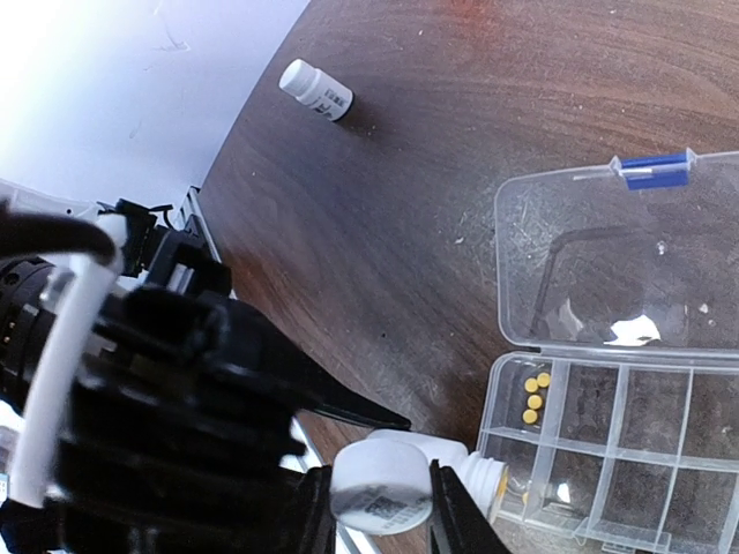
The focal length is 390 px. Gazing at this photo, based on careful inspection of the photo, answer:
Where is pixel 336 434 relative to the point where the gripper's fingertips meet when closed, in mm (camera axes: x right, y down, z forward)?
(-24, 41, 127)

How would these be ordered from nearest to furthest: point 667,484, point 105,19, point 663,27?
point 667,484, point 663,27, point 105,19

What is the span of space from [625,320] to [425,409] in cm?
10.2

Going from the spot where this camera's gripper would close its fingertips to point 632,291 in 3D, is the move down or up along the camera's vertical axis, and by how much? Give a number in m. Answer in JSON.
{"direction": "up", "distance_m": 0.048}

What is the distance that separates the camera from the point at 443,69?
0.242m

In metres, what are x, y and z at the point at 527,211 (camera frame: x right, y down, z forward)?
(0.071, -0.029, 0.172)

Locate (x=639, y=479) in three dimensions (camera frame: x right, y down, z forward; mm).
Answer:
(95, 74, 105)

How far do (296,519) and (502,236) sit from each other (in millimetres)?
151

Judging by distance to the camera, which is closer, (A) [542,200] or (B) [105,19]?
(A) [542,200]

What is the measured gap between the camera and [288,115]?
1.343 ft

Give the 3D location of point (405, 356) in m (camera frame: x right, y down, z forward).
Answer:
(0.016, 0.043, 0.201)

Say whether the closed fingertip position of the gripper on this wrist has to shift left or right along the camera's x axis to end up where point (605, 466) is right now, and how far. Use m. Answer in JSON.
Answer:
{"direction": "right", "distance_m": 0.084}

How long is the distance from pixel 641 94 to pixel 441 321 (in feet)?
0.491

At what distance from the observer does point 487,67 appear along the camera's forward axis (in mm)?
213

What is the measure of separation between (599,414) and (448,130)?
17.6 centimetres

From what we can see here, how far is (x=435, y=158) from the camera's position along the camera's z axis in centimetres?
22.5

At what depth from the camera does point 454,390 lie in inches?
6.86

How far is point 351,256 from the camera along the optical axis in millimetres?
255

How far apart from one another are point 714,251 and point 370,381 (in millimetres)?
180

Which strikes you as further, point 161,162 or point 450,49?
point 161,162

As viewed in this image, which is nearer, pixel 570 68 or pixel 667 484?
pixel 667 484

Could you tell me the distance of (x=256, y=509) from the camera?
97mm

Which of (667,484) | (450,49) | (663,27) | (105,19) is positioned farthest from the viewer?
(105,19)

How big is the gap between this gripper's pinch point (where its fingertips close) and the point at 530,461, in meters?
0.079

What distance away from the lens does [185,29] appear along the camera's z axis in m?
0.499

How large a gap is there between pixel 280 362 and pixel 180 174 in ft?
2.062

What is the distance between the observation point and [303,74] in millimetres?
282
